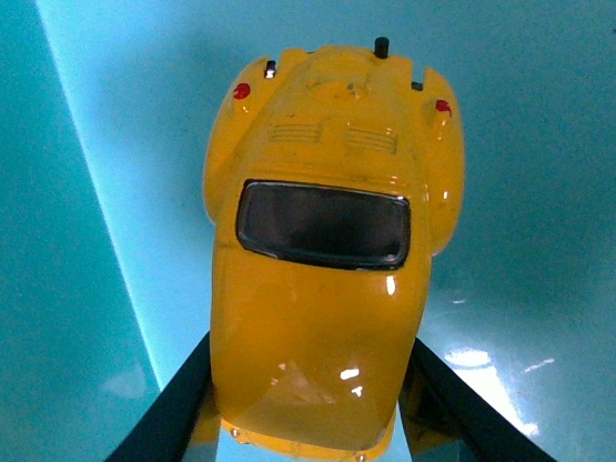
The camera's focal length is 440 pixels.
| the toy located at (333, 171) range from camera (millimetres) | 69 |
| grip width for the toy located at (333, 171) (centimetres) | 3.5 |
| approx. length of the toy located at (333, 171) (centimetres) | 7.7 |
